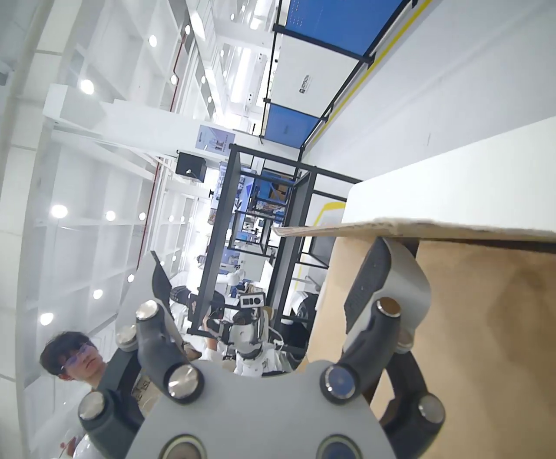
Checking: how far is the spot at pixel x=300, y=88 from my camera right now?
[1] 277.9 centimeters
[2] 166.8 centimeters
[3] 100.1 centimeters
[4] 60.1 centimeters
1
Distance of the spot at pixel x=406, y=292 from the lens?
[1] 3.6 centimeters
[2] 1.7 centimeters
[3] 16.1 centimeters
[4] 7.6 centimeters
4
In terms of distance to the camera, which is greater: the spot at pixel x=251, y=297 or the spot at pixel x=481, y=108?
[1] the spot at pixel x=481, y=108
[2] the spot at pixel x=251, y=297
1
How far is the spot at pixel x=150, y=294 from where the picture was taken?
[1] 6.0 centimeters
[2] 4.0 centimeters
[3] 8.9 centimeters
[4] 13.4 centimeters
3
